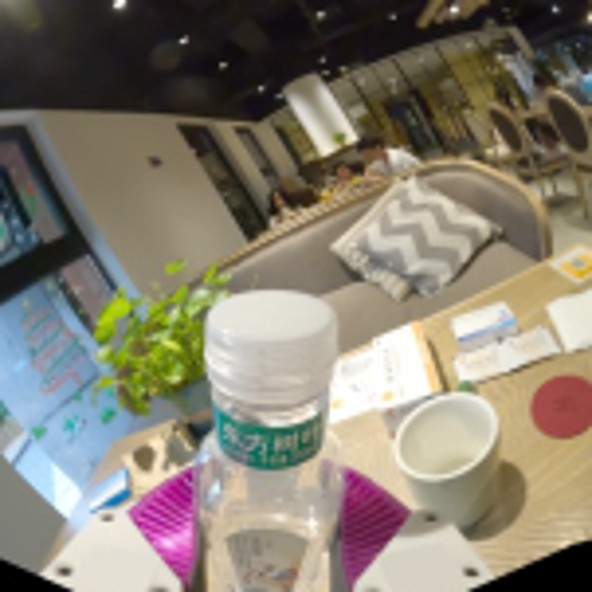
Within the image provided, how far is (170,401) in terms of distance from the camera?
0.527 meters

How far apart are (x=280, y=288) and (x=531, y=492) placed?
4.487ft

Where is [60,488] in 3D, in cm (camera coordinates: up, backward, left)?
(-76.4, -98.3, 95.9)

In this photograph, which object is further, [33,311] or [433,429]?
[33,311]

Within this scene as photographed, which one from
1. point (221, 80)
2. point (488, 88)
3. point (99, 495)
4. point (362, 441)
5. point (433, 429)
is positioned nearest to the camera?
point (433, 429)

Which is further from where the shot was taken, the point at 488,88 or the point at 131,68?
the point at 488,88

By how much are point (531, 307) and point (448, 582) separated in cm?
50.1

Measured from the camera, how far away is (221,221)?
10.881ft

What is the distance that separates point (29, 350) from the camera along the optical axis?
1139 mm

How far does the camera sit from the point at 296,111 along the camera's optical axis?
4.664m

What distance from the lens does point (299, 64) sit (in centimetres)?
438.5

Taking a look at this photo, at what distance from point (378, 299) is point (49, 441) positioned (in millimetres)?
1436

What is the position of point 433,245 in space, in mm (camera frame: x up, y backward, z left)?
(182, -1102, -469)

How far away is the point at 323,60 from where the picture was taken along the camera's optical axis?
14.221 feet

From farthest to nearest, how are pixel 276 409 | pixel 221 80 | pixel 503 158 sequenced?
pixel 221 80 > pixel 503 158 > pixel 276 409

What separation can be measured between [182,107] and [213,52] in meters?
0.826

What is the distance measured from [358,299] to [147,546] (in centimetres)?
123.1

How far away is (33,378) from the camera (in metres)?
1.104

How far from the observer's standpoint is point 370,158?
2632 mm

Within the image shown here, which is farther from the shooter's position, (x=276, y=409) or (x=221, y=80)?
(x=221, y=80)

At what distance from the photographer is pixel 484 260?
1045 millimetres

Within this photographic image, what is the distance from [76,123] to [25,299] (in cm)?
144.2

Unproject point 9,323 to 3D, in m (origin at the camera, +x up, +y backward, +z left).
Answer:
(-0.080, -1.084, 1.223)
